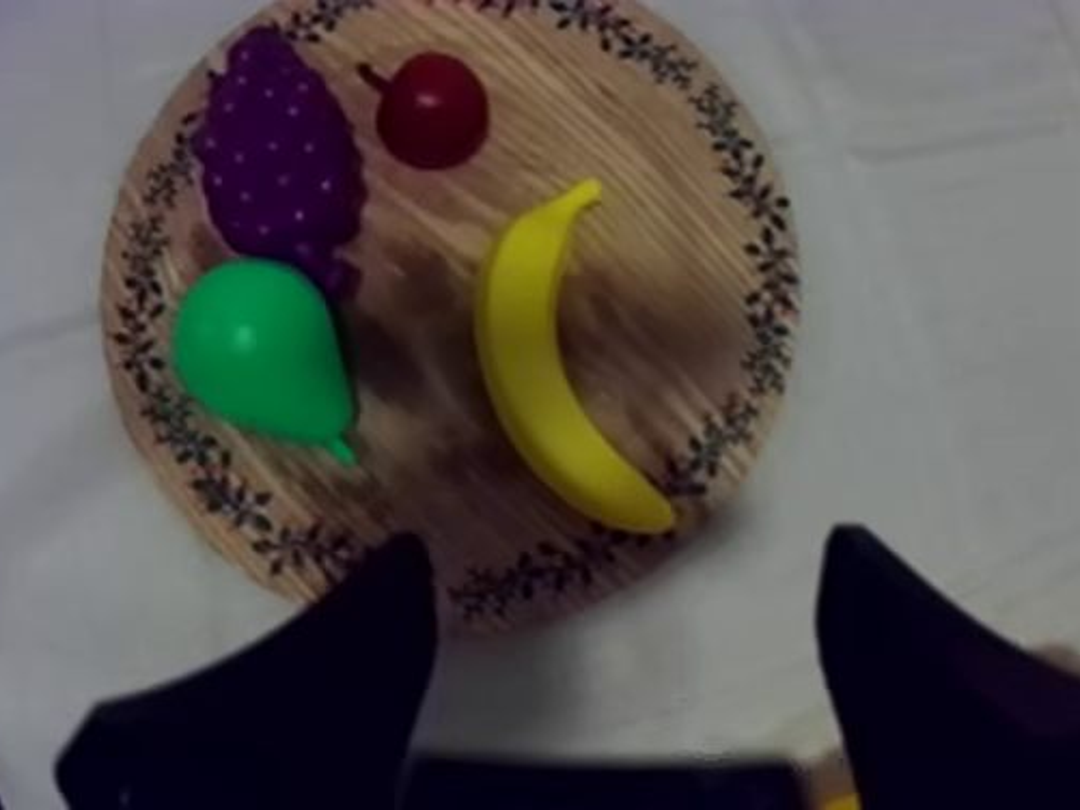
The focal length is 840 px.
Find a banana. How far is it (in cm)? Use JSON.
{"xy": [557, 440], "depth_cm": 30.8}
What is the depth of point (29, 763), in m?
0.274
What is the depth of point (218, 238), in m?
0.312
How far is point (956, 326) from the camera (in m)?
0.397
